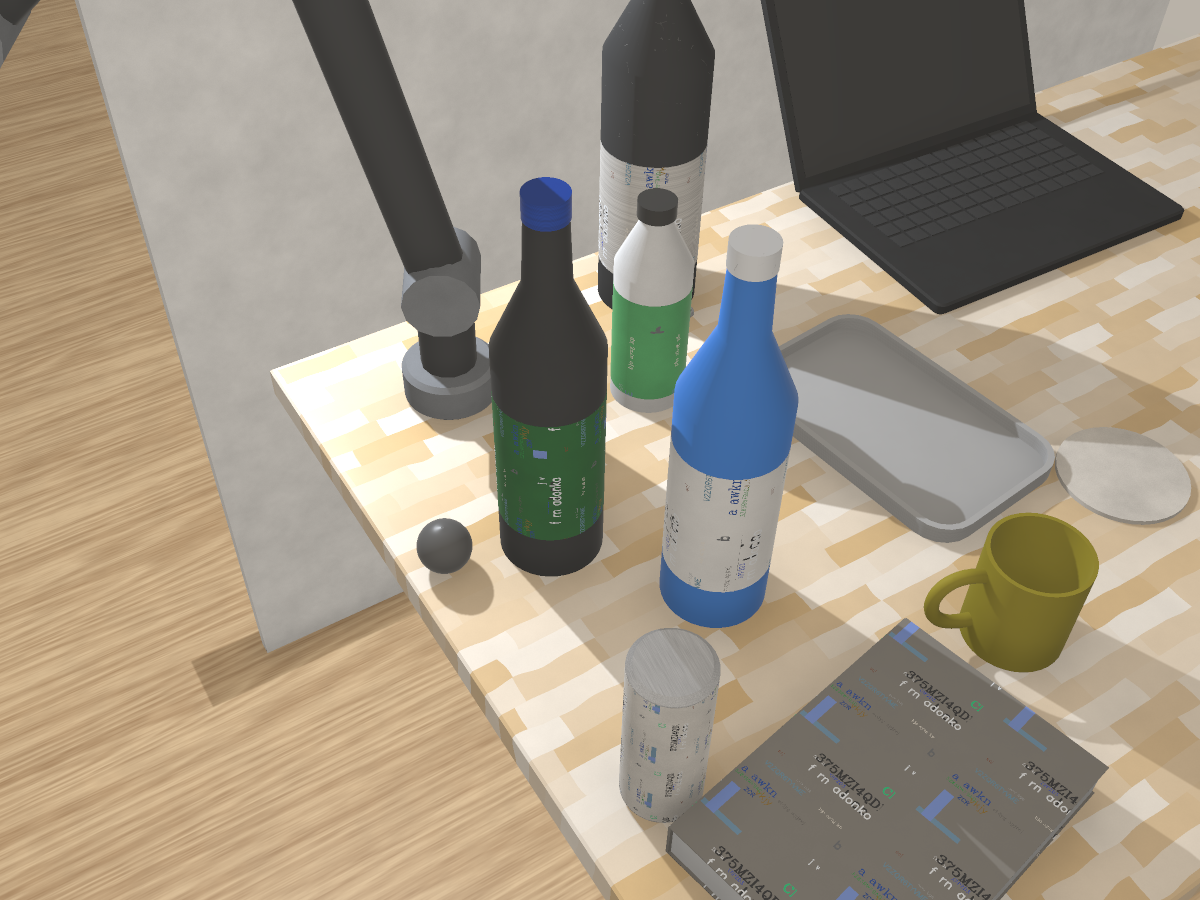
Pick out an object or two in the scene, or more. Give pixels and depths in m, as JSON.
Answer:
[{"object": "ball", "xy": [444, 546], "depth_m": 0.881}, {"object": "bottle", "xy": [651, 306], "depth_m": 0.952}]

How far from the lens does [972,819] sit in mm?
744

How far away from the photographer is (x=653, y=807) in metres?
0.757

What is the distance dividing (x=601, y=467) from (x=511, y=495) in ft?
0.211

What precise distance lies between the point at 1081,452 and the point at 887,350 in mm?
182

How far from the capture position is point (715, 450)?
2.485 feet

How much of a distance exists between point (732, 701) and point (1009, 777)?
178 millimetres

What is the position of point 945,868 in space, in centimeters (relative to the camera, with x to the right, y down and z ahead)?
(19.8, 24.0, 72.3)

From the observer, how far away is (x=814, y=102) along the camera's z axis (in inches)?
48.31

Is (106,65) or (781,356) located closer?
(781,356)

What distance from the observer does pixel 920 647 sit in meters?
0.831

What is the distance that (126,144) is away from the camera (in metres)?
1.239

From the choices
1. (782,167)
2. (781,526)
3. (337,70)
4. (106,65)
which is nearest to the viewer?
(337,70)

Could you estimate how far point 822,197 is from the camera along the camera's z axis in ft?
4.042

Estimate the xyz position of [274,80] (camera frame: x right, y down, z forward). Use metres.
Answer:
(-0.331, -0.376, 1.282)

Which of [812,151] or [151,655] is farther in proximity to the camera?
[151,655]

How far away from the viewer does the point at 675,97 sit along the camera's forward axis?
96.3 centimetres

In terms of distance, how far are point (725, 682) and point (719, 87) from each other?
0.999 metres
